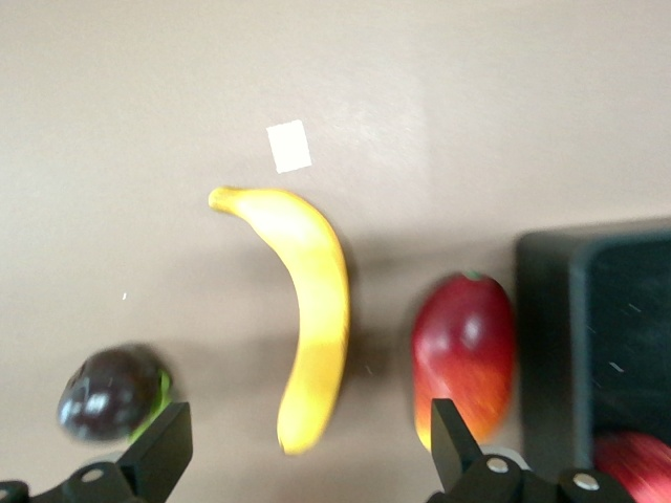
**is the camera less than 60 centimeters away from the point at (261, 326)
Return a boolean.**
true

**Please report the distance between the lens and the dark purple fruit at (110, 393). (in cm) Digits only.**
25.6

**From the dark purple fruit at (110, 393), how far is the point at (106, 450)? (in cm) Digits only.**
9.7

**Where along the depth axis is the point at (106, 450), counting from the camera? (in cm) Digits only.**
31.7

